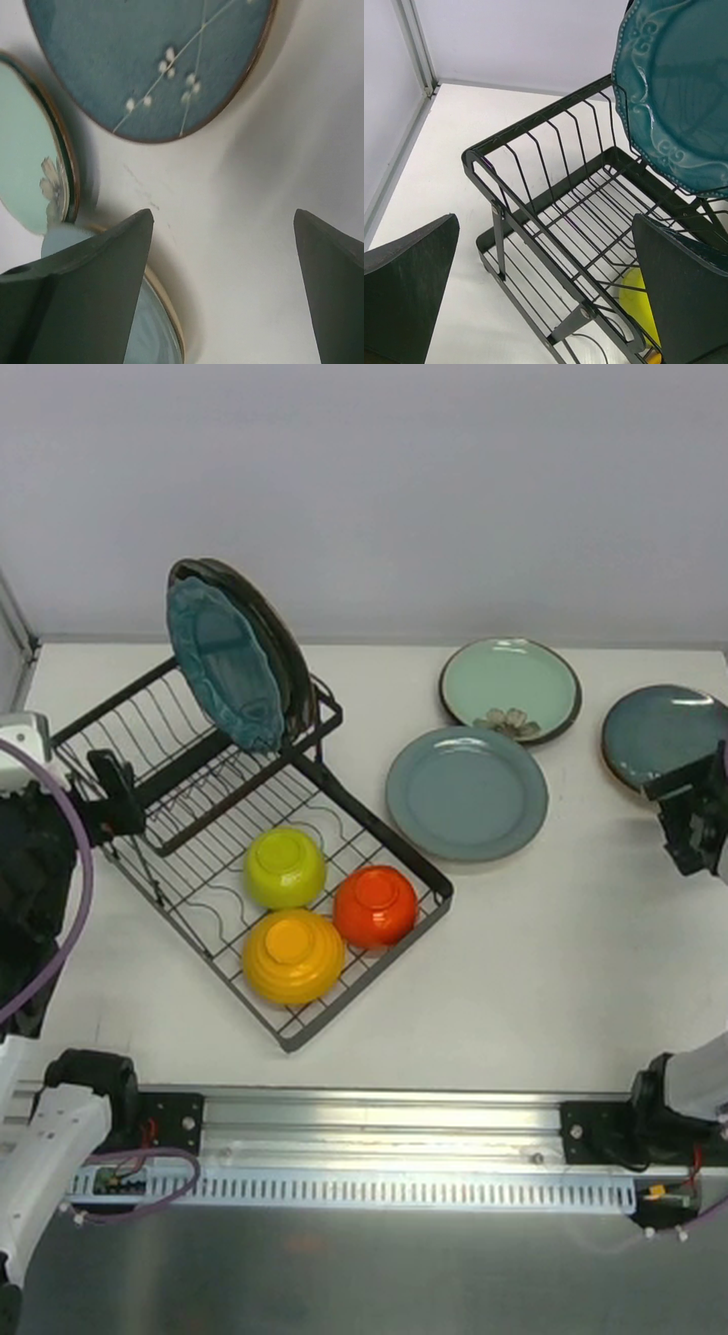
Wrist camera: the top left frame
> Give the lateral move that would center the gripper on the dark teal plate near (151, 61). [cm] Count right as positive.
-5.1
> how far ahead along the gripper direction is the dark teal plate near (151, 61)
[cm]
12.2
